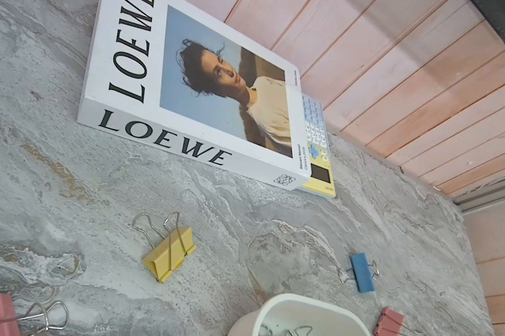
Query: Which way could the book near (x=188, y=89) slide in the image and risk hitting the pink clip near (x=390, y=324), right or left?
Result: Right
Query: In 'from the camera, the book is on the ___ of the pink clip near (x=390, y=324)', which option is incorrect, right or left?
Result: Right
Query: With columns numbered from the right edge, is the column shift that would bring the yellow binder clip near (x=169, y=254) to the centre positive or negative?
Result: Negative
